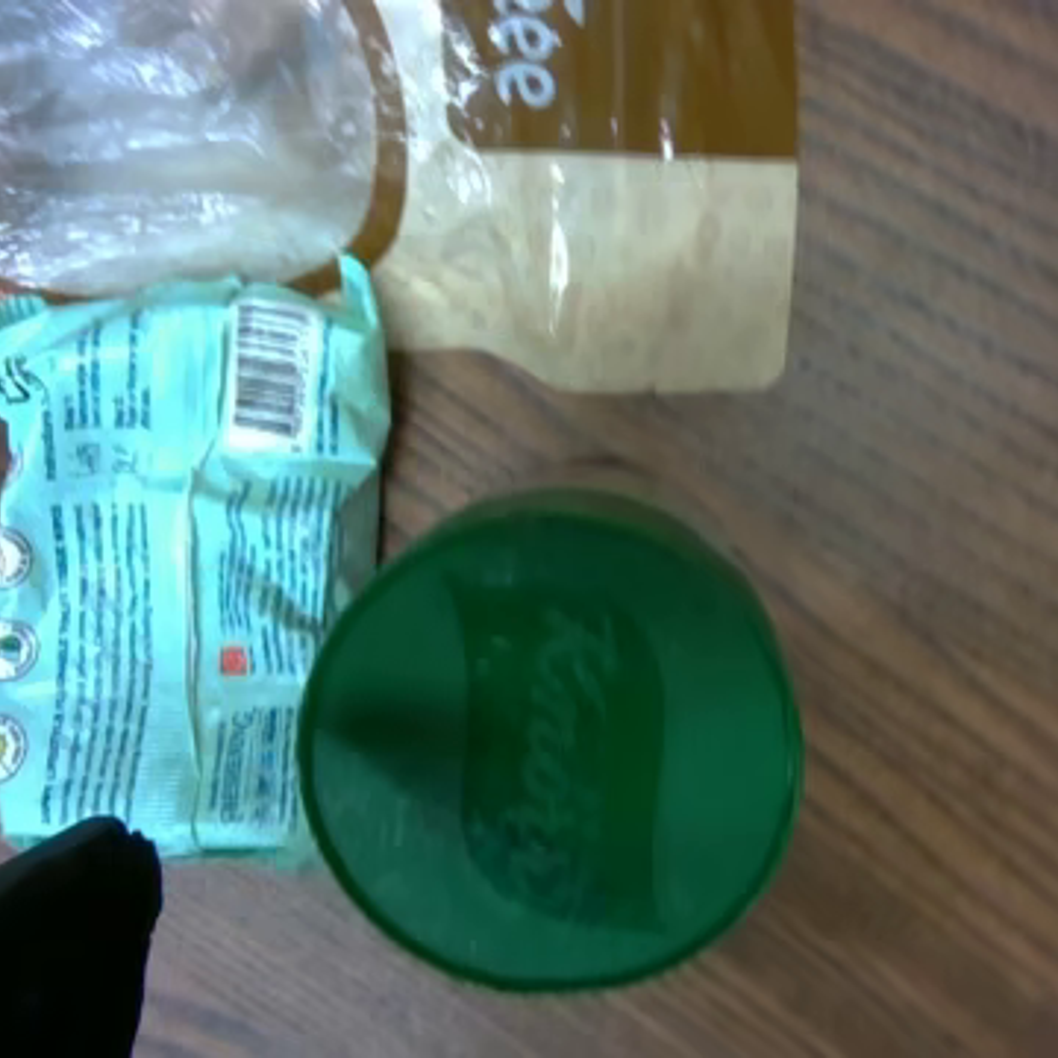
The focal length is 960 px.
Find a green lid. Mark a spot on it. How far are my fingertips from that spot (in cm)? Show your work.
Where the fingertips would meet: at (642, 874), depth: about 9.5 cm
Green lid: at (551, 736), depth: about 12.2 cm
Forward = object depth - fingertip depth = 12.2 - 9.5 = 2.7 cm
Right of the fingertips: about -1.2 cm
Down from the fingertips: about -0.8 cm
Total distance = sqrt(forward^2 + right^2 + down^2) = sqrt(2.7^2 + (-1.2)^2 + (-0.8)^2) = 3.1 cm
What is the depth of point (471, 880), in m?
0.125
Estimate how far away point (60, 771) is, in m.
0.177
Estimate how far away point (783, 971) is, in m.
0.214
